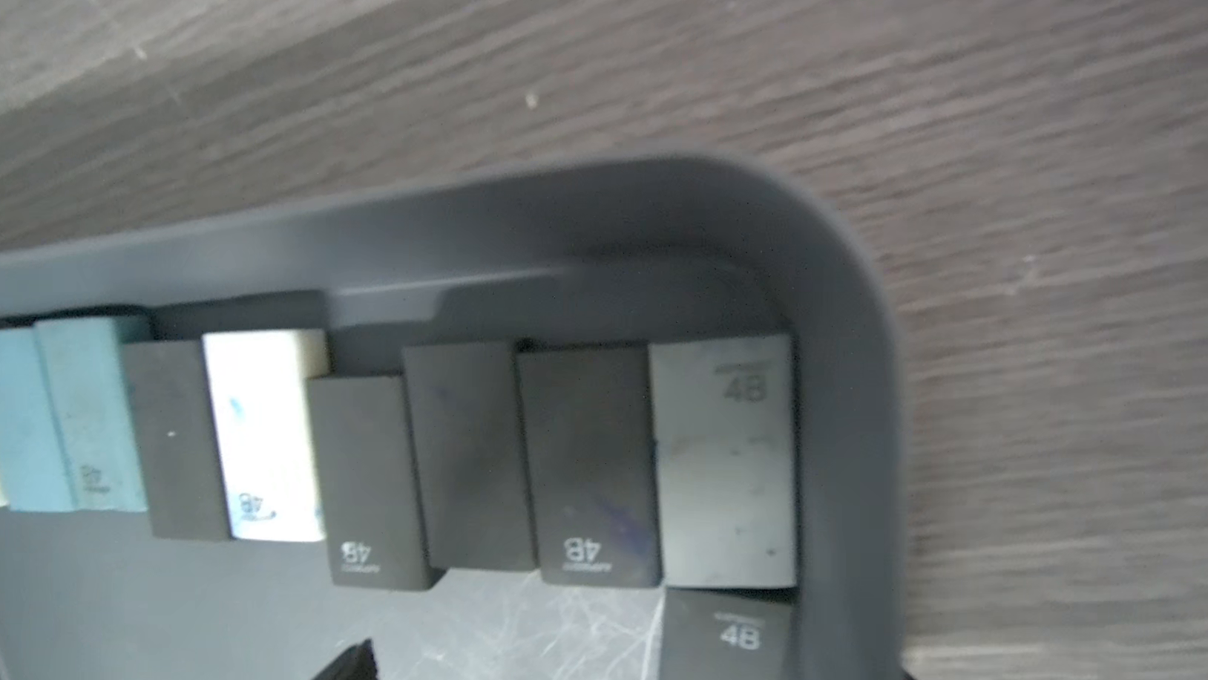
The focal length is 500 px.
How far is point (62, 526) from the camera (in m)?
0.147
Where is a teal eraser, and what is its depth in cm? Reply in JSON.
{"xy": [79, 345], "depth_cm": 12.1}
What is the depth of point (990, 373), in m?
0.089
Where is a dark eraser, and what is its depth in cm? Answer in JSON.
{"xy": [584, 388], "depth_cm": 9.7}
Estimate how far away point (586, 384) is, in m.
0.097
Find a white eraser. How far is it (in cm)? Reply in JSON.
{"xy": [257, 364], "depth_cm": 11.1}
